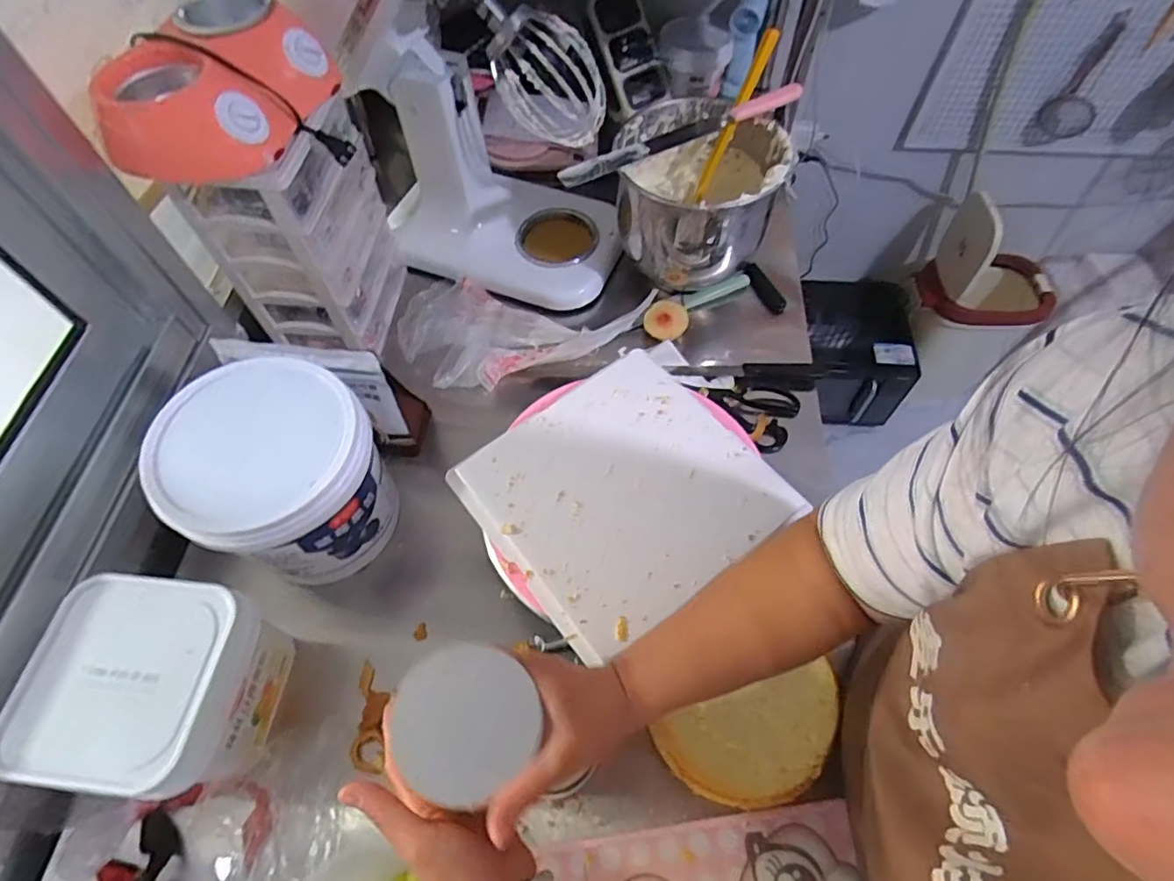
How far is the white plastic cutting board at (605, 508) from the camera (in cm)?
58.8
